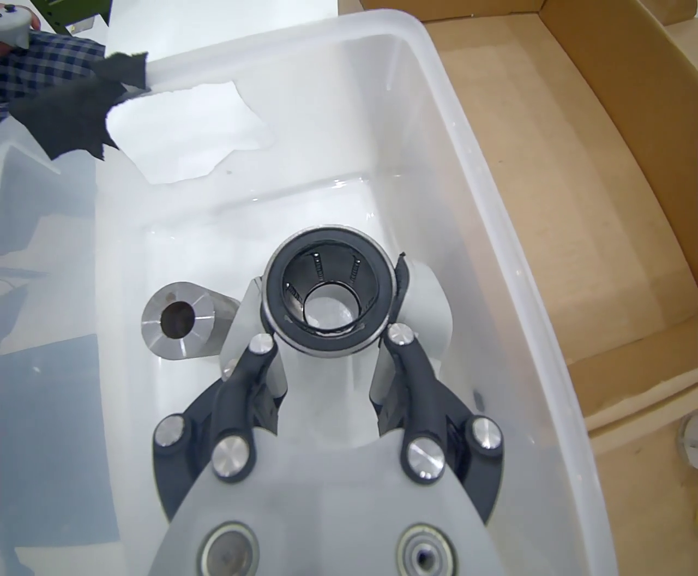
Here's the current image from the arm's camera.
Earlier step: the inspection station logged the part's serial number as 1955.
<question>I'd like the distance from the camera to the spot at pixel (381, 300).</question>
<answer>103 millimeters</answer>
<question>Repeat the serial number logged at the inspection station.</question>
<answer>Serial number 1955</answer>
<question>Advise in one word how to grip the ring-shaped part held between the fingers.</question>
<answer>Gently</answer>
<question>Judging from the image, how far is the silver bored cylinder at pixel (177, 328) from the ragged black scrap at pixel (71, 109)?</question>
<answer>108 millimeters</answer>
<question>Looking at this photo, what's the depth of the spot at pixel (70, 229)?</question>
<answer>175 millimeters</answer>
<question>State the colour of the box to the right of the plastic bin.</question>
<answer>The box is brown.</answer>
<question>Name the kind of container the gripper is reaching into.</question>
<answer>A translucent plastic bin</answer>
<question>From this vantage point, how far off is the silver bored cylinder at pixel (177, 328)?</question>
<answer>129 millimeters</answer>
